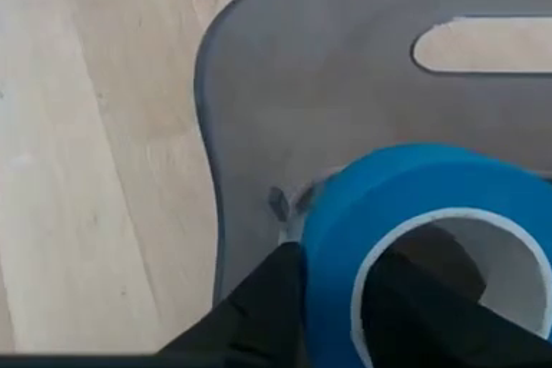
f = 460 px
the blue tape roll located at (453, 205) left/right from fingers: 0.023 meters right
